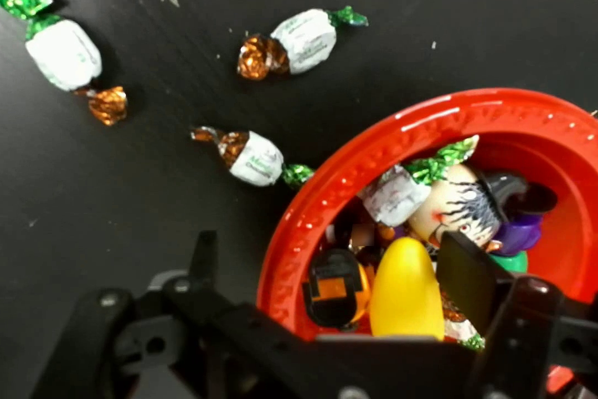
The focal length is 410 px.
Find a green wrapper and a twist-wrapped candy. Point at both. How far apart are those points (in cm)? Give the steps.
Green wrapper: pixel (427, 169), depth ≈ 16.2 cm
Twist-wrapped candy: pixel (250, 154), depth ≈ 17.9 cm
Difference across the image ≈ 7.1 cm
Depth difference = 17.9 − 16.2 = 1.7 cm
Straight-line distance = √(difference across the image² + depth difference²) = √(7.1² + 1.7²) = 7.3 cm
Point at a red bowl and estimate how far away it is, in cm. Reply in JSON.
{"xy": [541, 134], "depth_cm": 15.8}
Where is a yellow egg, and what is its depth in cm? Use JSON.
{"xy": [405, 302], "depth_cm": 16.2}
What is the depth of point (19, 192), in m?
0.182
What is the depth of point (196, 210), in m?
0.201
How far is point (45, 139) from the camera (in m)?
0.174
